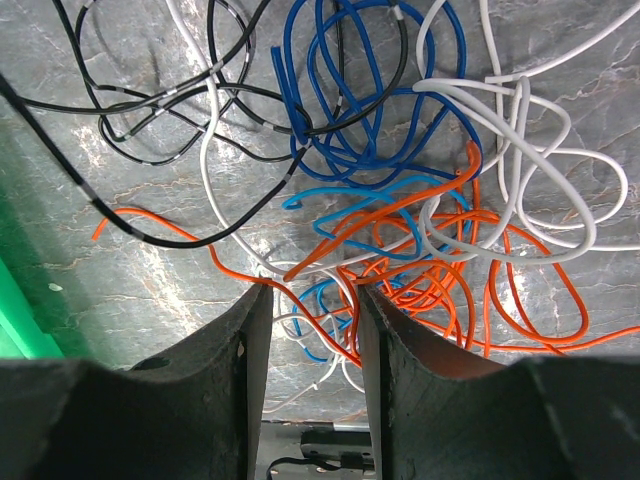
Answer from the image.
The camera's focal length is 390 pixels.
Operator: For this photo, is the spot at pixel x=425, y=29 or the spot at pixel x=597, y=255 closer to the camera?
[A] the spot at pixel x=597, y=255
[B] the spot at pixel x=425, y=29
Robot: B
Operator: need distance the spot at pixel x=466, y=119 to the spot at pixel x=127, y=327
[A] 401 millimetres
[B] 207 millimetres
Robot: B
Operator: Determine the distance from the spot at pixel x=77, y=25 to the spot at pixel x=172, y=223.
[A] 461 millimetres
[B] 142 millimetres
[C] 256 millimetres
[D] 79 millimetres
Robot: D
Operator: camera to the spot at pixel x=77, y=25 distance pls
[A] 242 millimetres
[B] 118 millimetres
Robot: B
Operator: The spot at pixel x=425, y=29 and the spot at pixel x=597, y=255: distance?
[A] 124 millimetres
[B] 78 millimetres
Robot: A
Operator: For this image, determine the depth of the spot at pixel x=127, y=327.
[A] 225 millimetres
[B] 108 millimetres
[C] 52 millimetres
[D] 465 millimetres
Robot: A
